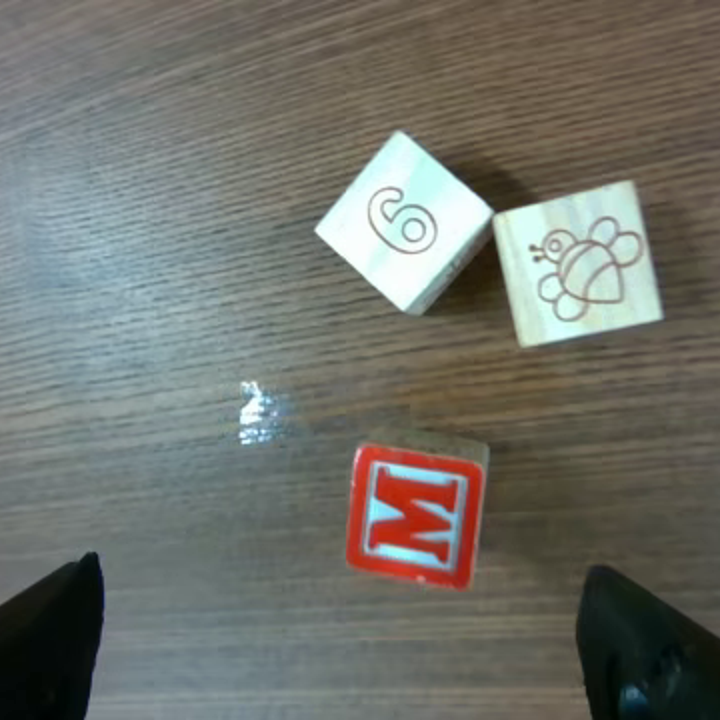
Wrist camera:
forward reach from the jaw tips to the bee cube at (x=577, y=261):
6.3cm
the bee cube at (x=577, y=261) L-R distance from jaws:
right: 5.0cm
